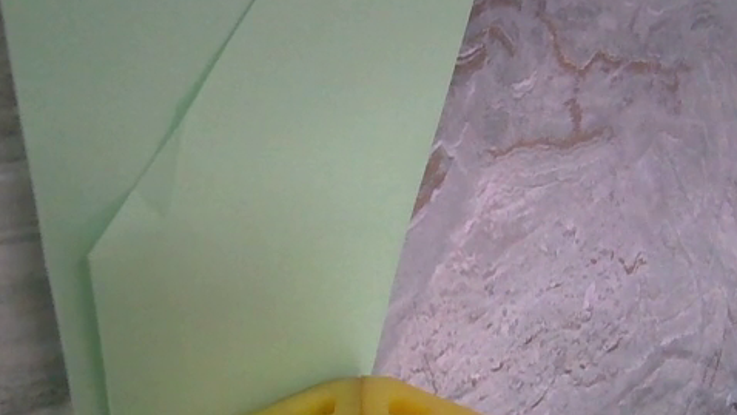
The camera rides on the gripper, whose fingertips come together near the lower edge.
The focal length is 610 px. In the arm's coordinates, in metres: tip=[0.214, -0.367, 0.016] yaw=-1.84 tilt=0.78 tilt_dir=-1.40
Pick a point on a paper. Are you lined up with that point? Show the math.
Paper: at (244, 261)
Spot straight below the gripper: (344, 406)
Gap right in the image: about -0.017 m
Gap up in the image: about 0.027 m
Image right, in the arm's axes = (cos(yaw), sin(yaw)) = (cos(-1.84), sin(-1.84)) = (-0.266, -0.964)
Image up, in the arm's axes = (-sin(yaw), cos(yaw)) = (0.964, -0.266)
Move = gap right * image right + gap up * image up = -0.017 * (-0.266, -0.964) + 0.027 * (0.964, -0.266) = (0.031, 0.009) m
New position = tip + move = (0.214, -0.367) + (0.031, 0.009) = (0.245, -0.358) m
Distance to move = sqrt(0.031^2 + 0.009^2) = 0.032 m
Lined up (within 0.02 m)? 0.032 >= 0.02, so no
